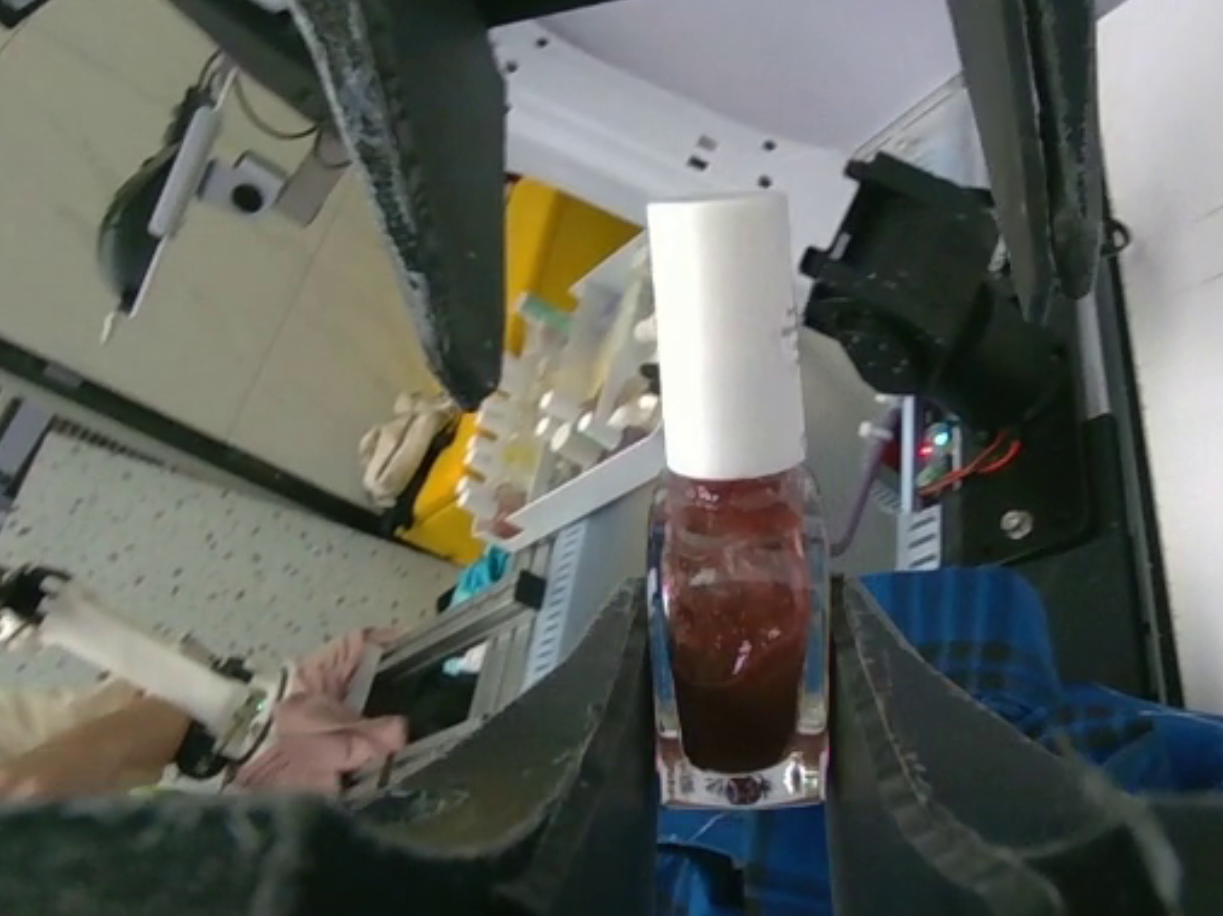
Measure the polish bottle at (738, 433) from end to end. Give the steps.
Physical size ≈ 6.7 cm
Opposite edges: (738, 196), (738, 806)
Size in pixels = 806 - 196 = 610 px
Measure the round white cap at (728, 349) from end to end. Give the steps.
Physical size ≈ 3.0 cm
Opposite edges: (717, 199), (738, 476)
Size in pixels = √((738 - 717)² + (476 - 199)²) = 278 px
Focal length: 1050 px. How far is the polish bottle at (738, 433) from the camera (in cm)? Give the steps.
Depth = focal length · physical size / size in pixels = 1050 · 6.7 / 610 = 11.5 cm
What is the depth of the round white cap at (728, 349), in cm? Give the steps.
Depth = focal length · physical size / size in pixels = 1050 · 3.0 / 278 = 11.3 cm
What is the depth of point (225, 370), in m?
2.475
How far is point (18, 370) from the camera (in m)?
2.213
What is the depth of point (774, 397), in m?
0.114
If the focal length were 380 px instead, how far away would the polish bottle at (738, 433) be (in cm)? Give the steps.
Depth = focal length · physical size / size in pixels = 380 · 6.7 / 610 = 4.2 cm
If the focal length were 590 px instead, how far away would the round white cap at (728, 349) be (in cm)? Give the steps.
Depth = focal length · physical size / size in pixels = 590 · 3.0 / 278 = 6.4 cm
